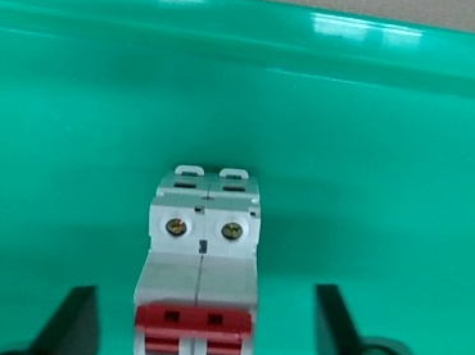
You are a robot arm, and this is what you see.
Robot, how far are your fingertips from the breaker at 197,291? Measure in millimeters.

I'd put it at 22 mm.

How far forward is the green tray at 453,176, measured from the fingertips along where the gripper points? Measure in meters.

About 0.040 m.

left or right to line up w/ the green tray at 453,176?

That's right.

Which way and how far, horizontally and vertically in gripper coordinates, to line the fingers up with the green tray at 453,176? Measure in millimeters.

Move 99 mm right and 34 mm up.

